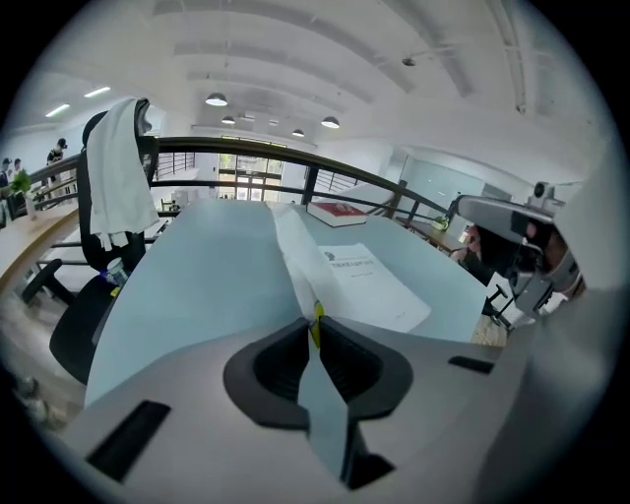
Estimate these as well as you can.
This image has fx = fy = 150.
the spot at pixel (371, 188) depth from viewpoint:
115.6 in
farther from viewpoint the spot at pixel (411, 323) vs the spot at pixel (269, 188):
the spot at pixel (269, 188)
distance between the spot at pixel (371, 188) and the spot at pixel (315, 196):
98.5 in
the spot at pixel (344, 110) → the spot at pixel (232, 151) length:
230.2 in
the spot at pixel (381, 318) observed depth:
8.7 in
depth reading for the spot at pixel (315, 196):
37.8 in
